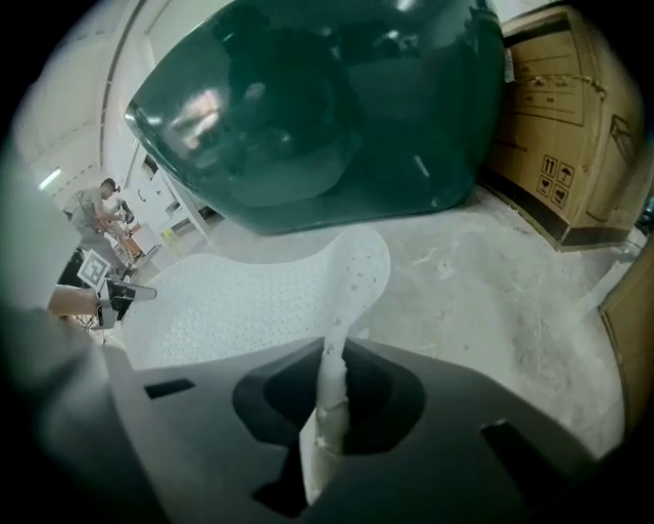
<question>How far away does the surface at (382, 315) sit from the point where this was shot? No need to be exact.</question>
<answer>21 cm, roughly.</answer>
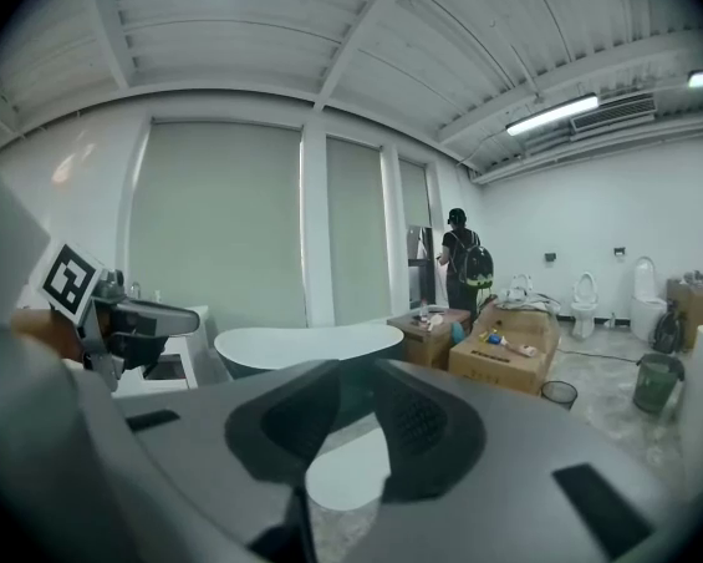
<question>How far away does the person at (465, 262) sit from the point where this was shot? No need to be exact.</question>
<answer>160 cm, roughly.</answer>
